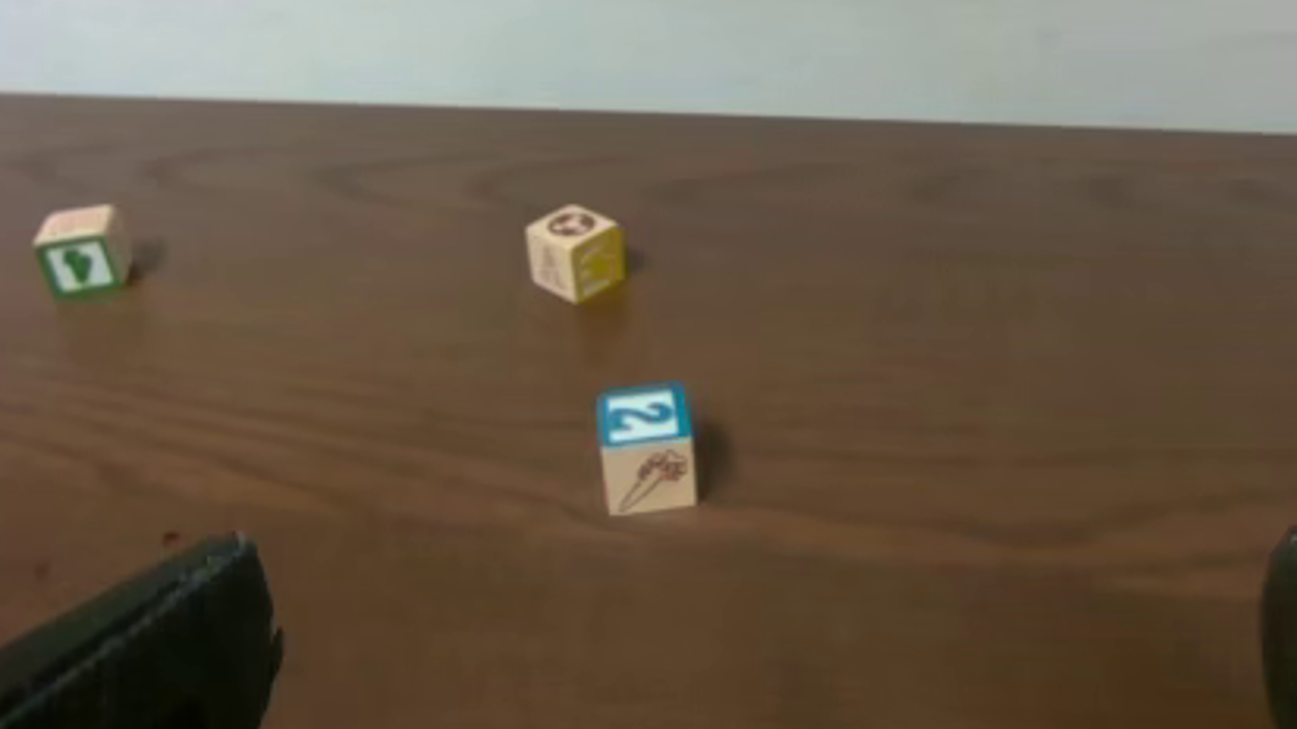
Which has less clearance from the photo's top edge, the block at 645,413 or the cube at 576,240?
The cube

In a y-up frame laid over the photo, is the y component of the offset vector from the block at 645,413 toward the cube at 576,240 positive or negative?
Positive

